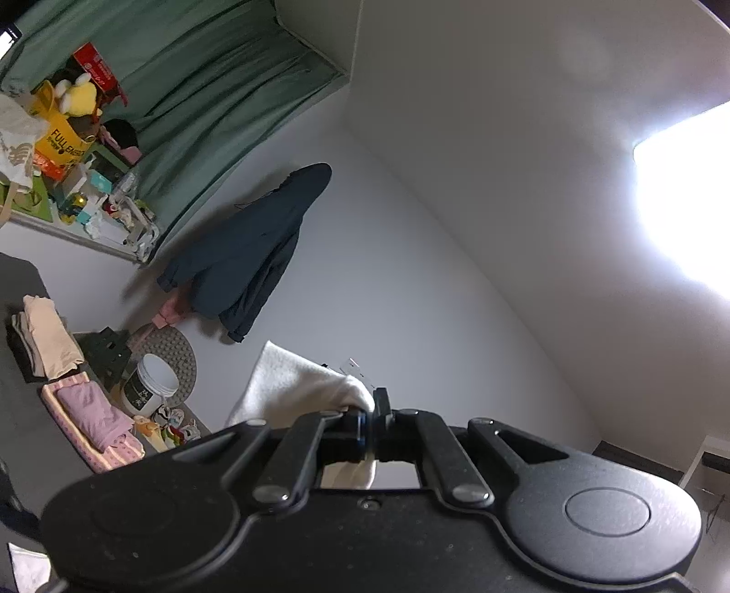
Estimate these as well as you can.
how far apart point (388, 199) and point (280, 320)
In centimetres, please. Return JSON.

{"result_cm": 101.1}

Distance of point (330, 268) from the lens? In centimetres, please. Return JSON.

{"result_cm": 200.2}

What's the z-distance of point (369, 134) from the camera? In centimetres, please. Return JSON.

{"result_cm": 191.0}

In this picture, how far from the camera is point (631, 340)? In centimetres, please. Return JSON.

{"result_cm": 147.1}

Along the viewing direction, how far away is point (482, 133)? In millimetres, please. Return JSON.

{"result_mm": 1321}

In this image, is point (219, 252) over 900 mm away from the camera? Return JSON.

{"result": true}

